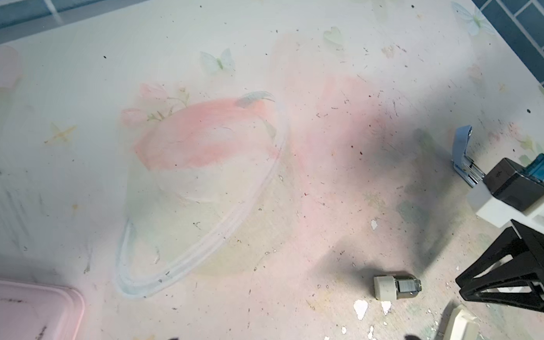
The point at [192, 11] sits 390 mm from the camera.
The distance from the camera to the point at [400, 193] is 358 mm.
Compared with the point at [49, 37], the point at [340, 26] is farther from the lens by 118 mm.
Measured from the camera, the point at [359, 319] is 284 mm away.
